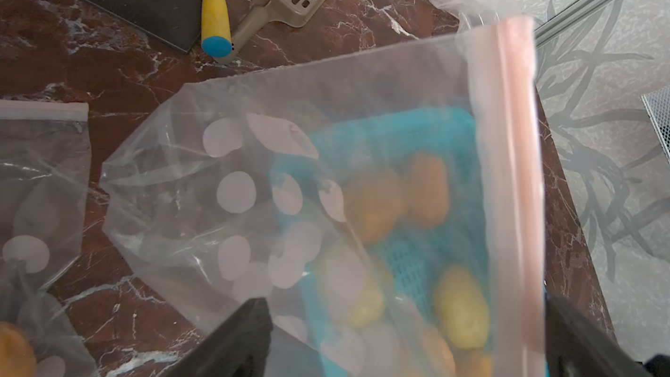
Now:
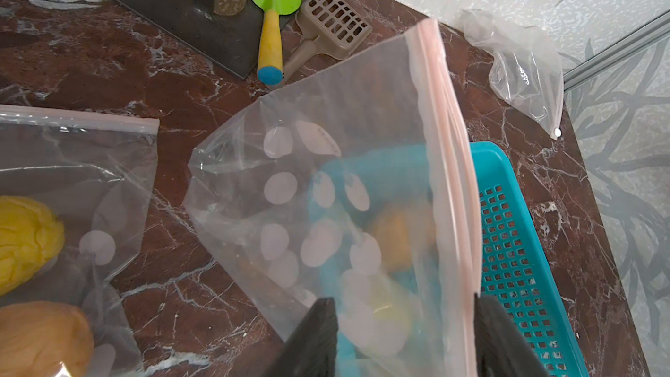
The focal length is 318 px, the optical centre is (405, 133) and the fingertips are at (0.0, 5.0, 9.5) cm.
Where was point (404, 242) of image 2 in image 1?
[375, 213]
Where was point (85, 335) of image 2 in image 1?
[21, 352]
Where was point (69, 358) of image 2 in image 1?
out of view
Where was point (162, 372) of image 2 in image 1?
[125, 375]
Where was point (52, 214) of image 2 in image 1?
out of view
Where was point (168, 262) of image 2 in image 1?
[118, 260]
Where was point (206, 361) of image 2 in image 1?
[174, 357]
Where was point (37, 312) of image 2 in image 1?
out of view
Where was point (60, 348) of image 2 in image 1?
out of view
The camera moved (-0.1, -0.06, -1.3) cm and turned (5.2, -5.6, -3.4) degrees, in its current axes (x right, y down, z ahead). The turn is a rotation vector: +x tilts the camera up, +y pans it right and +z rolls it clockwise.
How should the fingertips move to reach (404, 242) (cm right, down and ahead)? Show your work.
Match in image 1: (375, 213)
Lens distortion: small
Without the rotation = (375, 213) rotated by (-5.2, 5.6, 3.4) degrees = (400, 243)
Parallax in x = 400 - 404 = -4 px, too small to triangulate
Depth by eye ≈ 14.9 cm
Right of the camera ≈ 0.0 cm
Down from the camera ≈ 4.8 cm
From the fingertips = (right, down, depth) - fingertips = (0.0, 4.8, 14.9) - (0.0, 5.0, 9.5) = (0.0, -0.2, 5.4) cm
Between the fingers? no
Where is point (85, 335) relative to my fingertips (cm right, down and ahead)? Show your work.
Match in image 1: (21, 352)
Lens distortion: small, but non-square pixels can throw off triangulation
Depth by eye ≈ 20.0 cm
Right of the camera ≈ -20.2 cm
Down from the camera ≈ 12.0 cm
From the fingertips = (right, down, depth) - fingertips = (-20.2, 12.0, 20.0) - (0.0, 5.0, 9.5) = (-20.2, 7.0, 10.5) cm
Between the fingers? no
